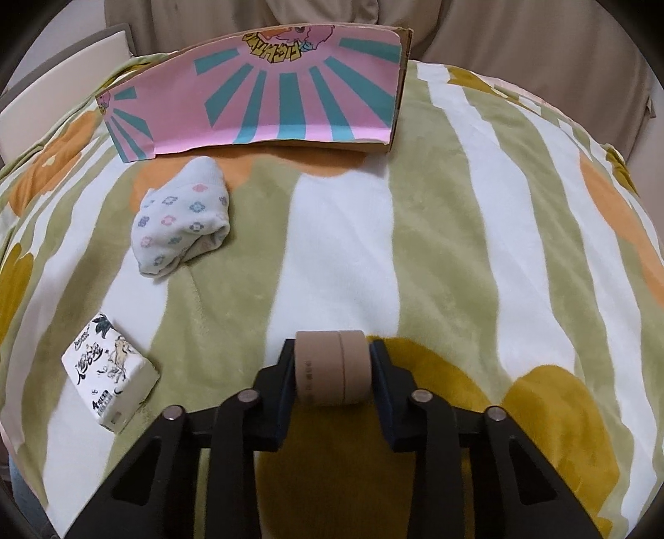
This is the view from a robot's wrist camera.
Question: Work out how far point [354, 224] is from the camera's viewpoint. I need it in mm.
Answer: 148

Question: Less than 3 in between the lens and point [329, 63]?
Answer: no

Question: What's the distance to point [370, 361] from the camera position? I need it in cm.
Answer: 9.5

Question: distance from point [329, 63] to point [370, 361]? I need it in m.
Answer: 0.171

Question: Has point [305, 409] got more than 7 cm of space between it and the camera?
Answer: yes

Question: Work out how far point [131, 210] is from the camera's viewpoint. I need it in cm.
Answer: 15.9

